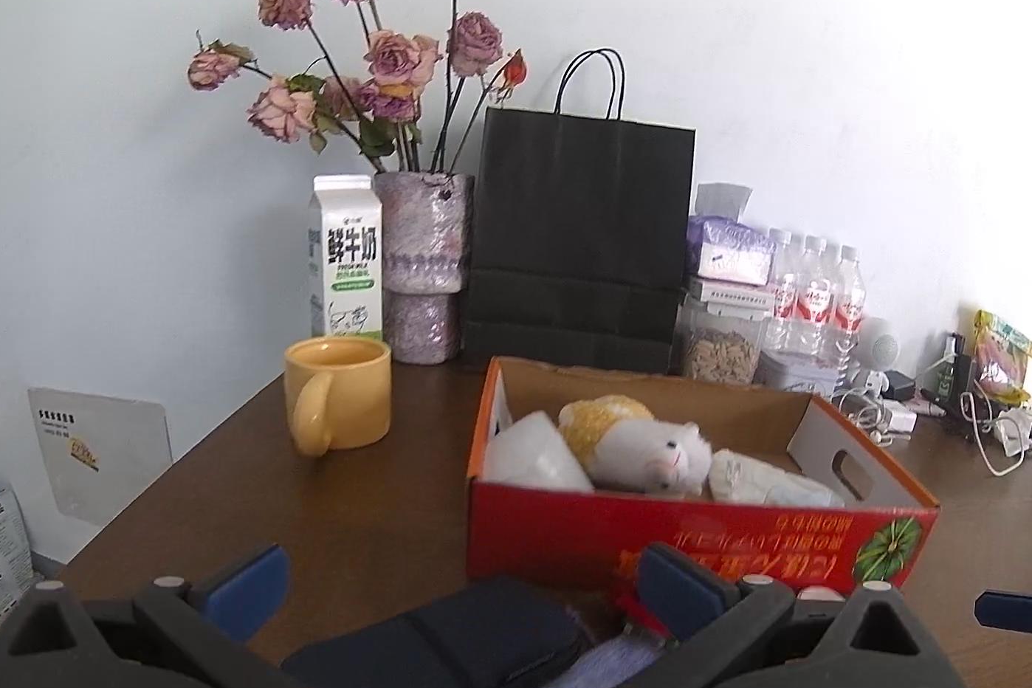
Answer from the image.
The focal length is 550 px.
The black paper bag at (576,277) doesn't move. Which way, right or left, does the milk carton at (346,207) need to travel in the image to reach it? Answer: Right.
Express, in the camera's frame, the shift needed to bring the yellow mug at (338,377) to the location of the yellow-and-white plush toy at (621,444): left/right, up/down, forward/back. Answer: Right 20.8 cm, down 5.0 cm, back 7.5 cm.
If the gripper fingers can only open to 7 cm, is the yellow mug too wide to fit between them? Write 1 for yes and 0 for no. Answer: 1
